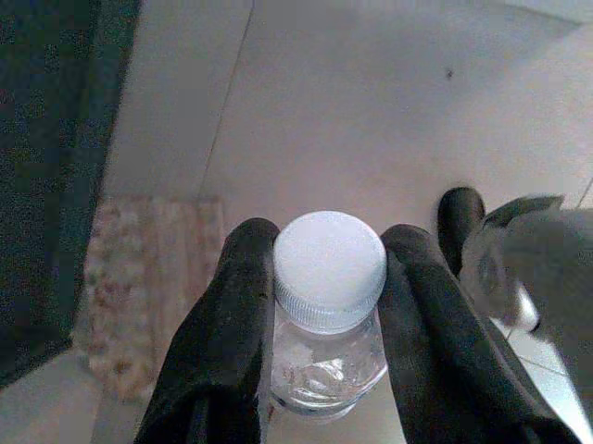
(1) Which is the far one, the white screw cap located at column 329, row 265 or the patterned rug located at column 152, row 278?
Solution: It would be the patterned rug.
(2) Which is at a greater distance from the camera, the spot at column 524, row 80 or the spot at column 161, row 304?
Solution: The spot at column 161, row 304 is further.
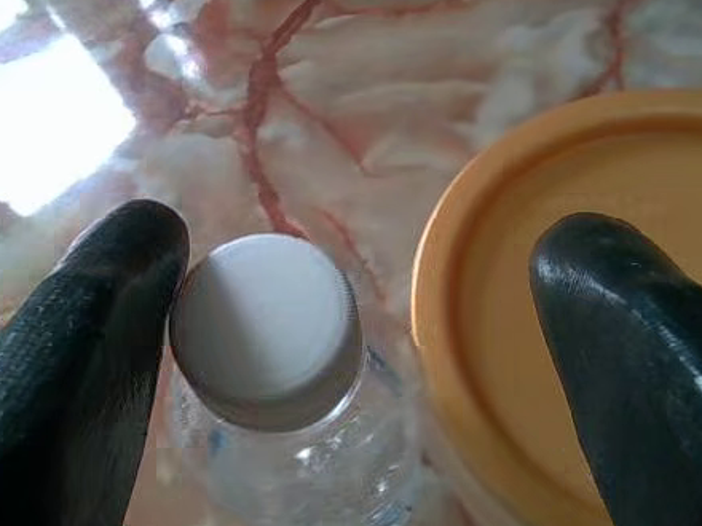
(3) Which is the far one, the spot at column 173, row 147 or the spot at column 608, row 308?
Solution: It would be the spot at column 173, row 147.
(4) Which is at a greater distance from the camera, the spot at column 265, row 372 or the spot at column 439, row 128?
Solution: The spot at column 439, row 128 is further.
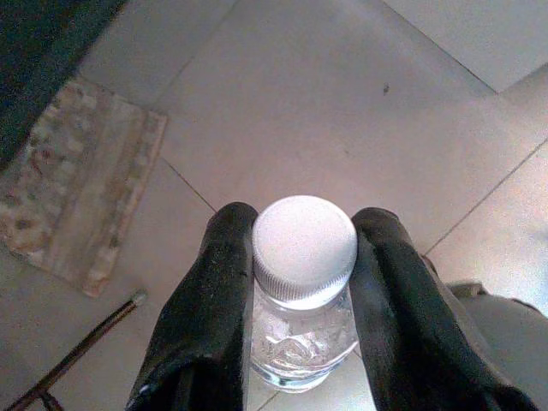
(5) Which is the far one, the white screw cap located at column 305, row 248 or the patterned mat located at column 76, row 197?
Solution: It would be the patterned mat.
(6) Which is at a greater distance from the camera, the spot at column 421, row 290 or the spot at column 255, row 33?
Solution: The spot at column 255, row 33 is further.
